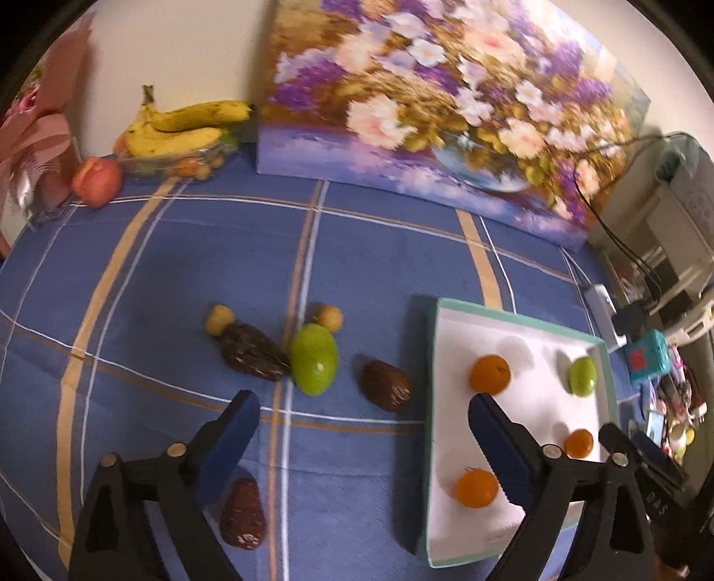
longest extent of the green fruit seen at x=313, y=350 = 5.3 cm.
the tray seen at x=539, y=351-the wrinkled brown date seen at x=249, y=350 closer to camera = The wrinkled brown date.
width of the green fruit seen at x=313, y=350 = 3.5 cm.
the small tangerine seen at x=489, y=376–the green fruit seen at x=313, y=350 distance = 14.7 cm.
